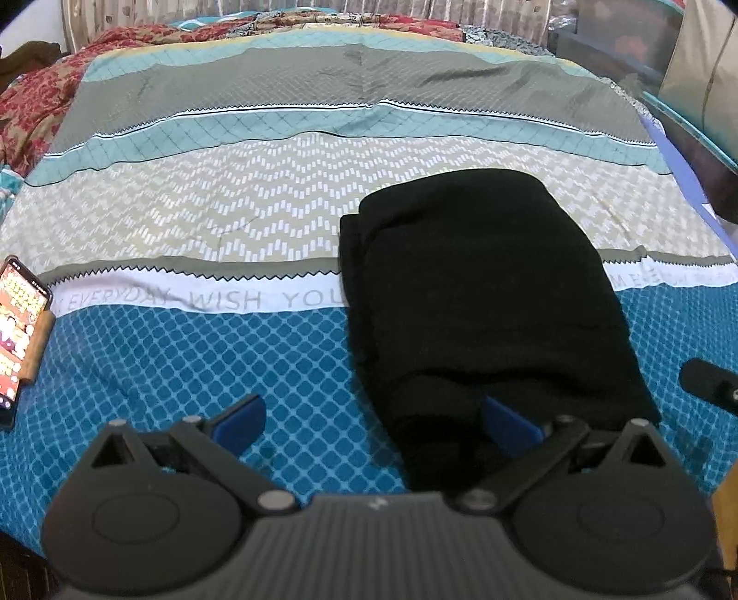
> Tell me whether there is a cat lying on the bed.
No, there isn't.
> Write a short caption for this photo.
A gripper reaches toward folded black fabric on a patterned bed.
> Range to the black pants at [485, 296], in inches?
approx. 7.4 in
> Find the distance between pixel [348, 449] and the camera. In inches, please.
approx. 7.4 in
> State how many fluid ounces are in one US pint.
One US pint is 16 US fluid ounces.
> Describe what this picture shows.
A robot gripper is held over a bed with a blue, white and grey patterned sheet, on which lies a folded black piece of clothing or fabric, with a phone showing a lit screen at the left edge.
